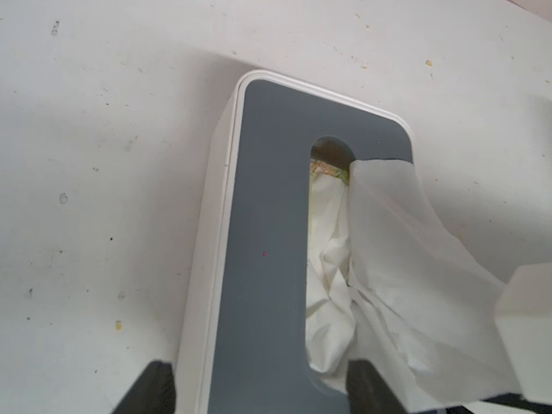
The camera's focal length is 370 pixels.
the grey-lidded tissue box at 258,217 distance (gripper tips): 3.5 in
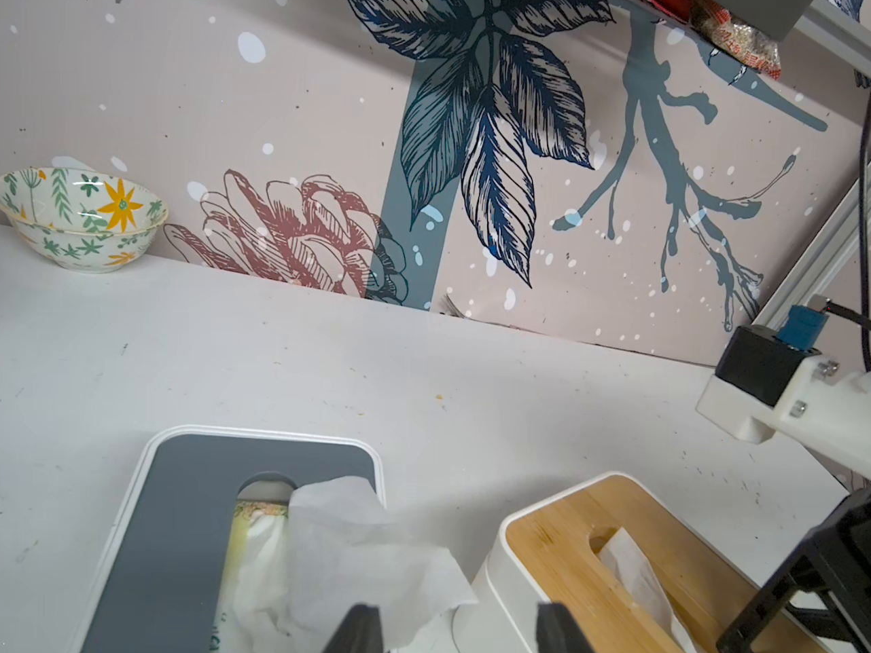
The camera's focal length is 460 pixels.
the loose white sheet at 371,556 distance (gripper tips): 4.2 in
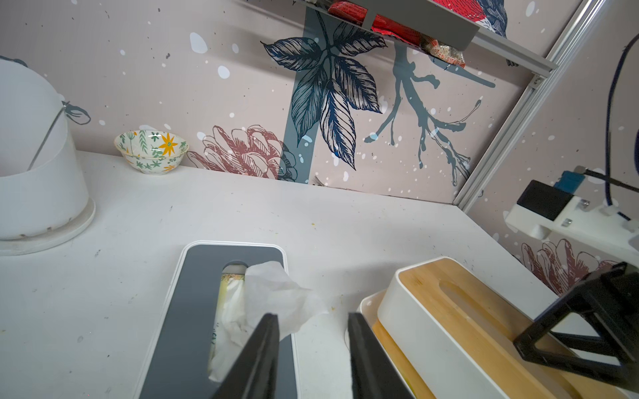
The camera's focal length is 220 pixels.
the grey-lidded tissue box at 193,294 distance (gripper tips): 7.2 in
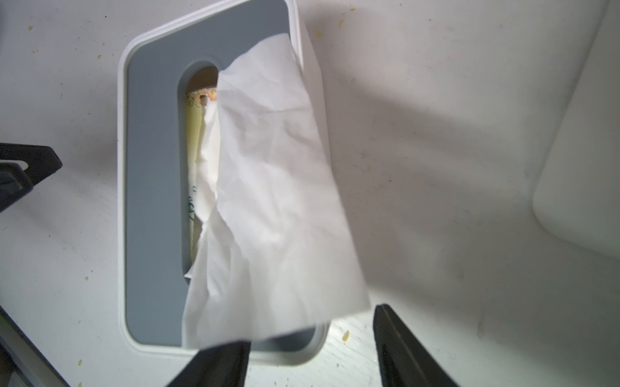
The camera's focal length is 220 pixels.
the tissue box at 151,167 distance (gripper tips): 4.7 in
